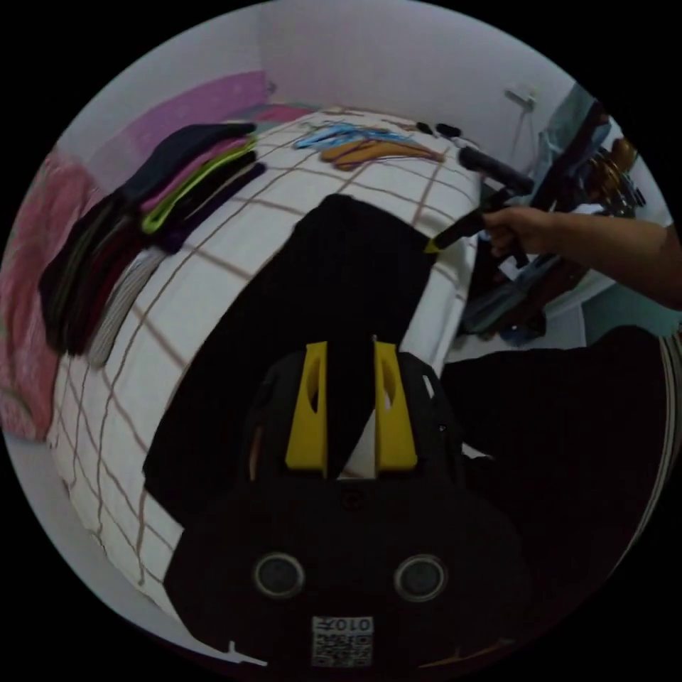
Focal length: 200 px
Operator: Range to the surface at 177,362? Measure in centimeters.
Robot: 29.7 cm
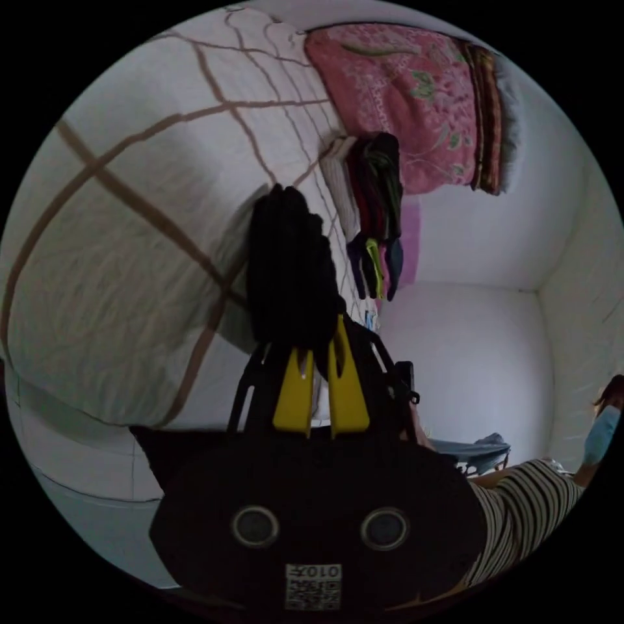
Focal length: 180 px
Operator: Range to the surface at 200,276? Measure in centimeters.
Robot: 17.2 cm
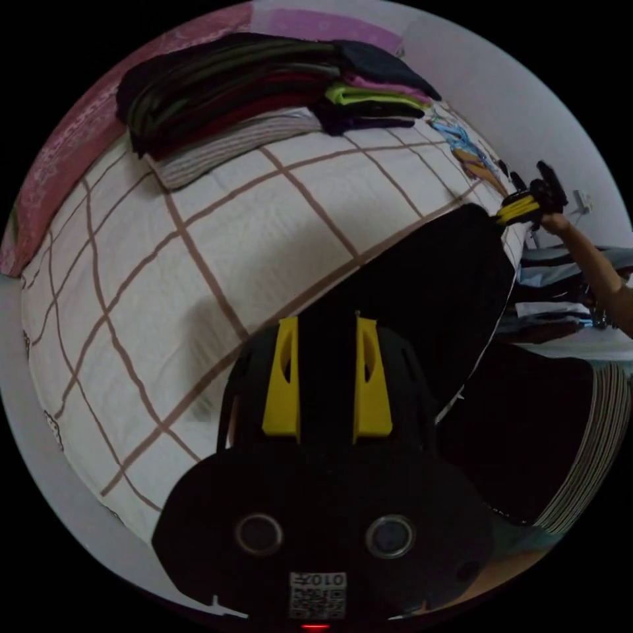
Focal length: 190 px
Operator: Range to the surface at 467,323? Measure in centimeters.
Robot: 31.4 cm
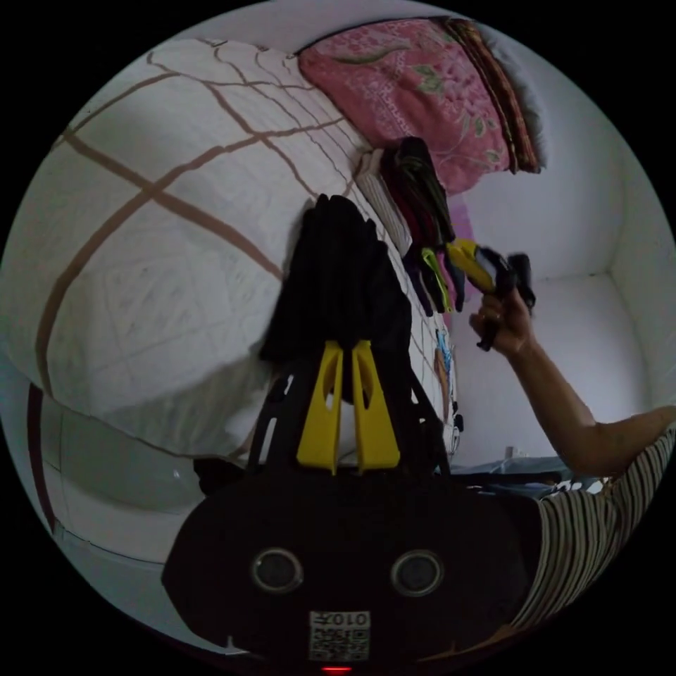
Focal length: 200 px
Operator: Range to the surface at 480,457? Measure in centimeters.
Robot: 146.4 cm
